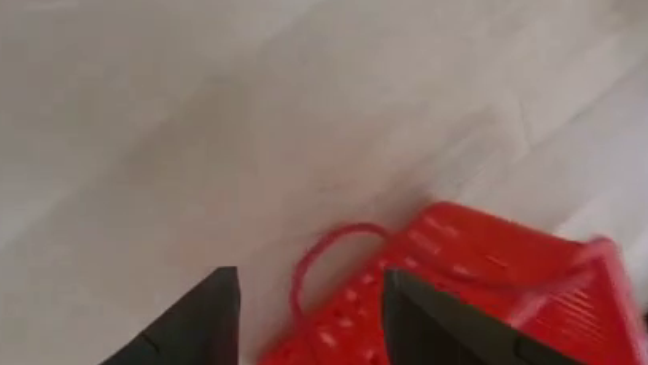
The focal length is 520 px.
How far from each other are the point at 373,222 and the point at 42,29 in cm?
11.7

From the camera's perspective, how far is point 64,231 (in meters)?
0.126

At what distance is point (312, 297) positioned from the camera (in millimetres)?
180

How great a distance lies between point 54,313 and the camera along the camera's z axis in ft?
0.441

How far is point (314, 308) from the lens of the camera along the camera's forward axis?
0.594 ft

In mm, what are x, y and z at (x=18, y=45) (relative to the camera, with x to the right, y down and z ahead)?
(-65, -29, 104)

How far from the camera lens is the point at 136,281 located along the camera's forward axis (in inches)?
5.63

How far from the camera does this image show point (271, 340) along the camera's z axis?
0.180 metres

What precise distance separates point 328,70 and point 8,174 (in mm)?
86

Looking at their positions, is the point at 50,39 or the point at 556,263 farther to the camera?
the point at 556,263

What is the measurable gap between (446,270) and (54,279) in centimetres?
10.7

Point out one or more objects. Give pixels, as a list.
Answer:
- red band (335, 263)

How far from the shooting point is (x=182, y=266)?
14.9 cm

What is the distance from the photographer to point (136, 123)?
0.124m

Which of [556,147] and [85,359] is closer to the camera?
[85,359]

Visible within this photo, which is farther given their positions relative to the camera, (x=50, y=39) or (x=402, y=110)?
(x=402, y=110)

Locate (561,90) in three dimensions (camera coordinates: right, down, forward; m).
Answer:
(0.083, -0.033, 0.196)

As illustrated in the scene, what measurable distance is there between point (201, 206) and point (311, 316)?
60 mm
